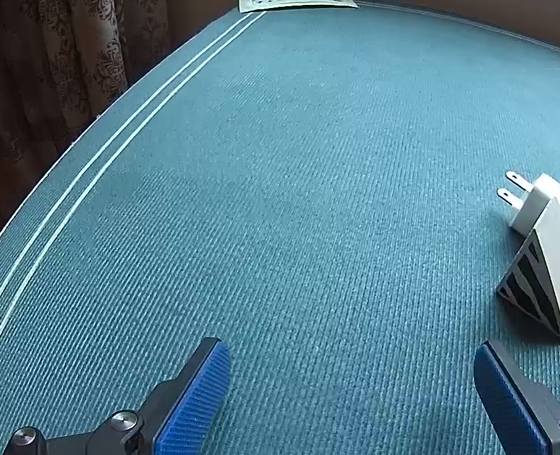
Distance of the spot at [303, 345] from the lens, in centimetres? 13.4
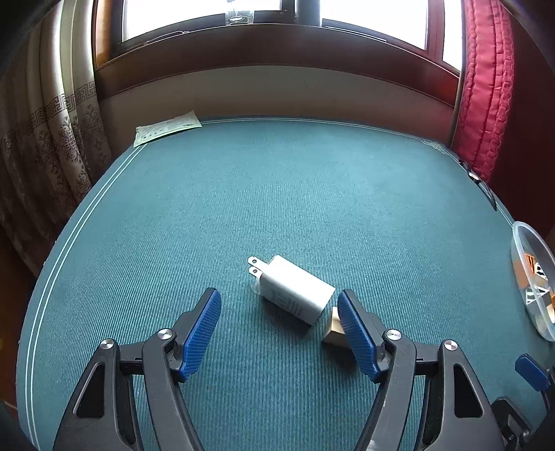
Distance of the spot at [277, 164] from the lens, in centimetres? 26.7
